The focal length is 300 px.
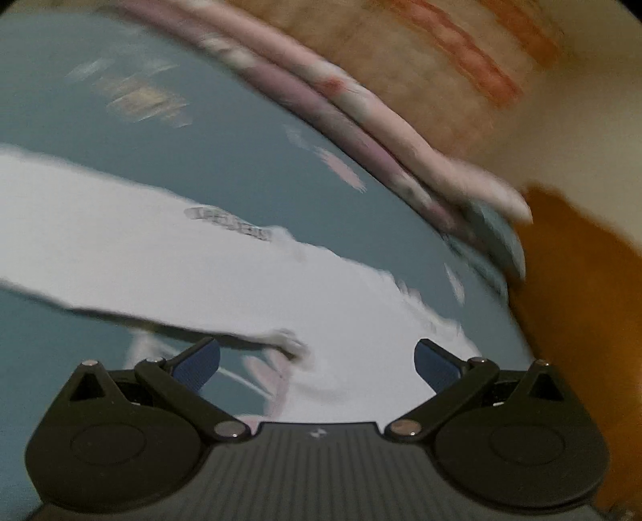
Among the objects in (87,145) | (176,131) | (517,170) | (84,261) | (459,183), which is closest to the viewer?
(84,261)

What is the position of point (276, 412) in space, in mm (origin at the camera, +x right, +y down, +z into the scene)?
(-27, 95, 183)

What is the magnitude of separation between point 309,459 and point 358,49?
244.2 cm

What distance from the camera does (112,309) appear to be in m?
0.149

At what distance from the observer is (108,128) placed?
244mm

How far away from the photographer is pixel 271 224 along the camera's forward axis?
0.337 metres

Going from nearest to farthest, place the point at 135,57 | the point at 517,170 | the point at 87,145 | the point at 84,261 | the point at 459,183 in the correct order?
the point at 84,261, the point at 87,145, the point at 135,57, the point at 459,183, the point at 517,170

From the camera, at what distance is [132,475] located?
38mm

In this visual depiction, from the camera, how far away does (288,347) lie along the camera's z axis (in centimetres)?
22.0

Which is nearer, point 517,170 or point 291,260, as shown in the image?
point 291,260

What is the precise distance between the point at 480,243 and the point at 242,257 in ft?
3.434

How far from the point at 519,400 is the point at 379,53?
95.56 inches

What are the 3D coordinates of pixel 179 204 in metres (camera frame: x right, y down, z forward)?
(-0.124, -0.059, 0.245)

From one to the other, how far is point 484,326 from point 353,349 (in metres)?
0.565

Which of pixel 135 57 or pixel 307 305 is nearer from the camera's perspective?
pixel 307 305

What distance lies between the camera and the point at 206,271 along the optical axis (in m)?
0.220

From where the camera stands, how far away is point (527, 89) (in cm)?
171.9

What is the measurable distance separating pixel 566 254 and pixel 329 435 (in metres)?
1.421

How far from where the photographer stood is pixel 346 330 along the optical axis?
294 millimetres

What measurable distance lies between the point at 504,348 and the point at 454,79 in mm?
2128

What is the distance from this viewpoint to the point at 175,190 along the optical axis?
260 millimetres

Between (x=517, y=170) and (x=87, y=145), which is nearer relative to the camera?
(x=87, y=145)

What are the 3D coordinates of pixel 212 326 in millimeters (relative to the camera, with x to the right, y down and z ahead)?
(-68, 36, 185)
